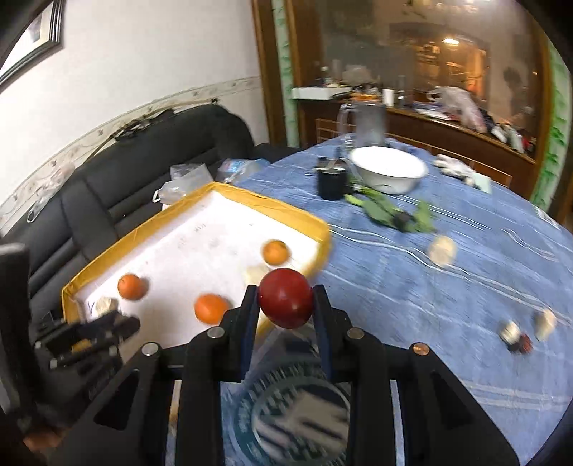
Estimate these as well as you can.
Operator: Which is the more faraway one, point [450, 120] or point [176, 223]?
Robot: point [450, 120]
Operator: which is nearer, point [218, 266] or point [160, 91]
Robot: point [218, 266]
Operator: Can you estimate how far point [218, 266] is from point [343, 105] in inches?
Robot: 16.2
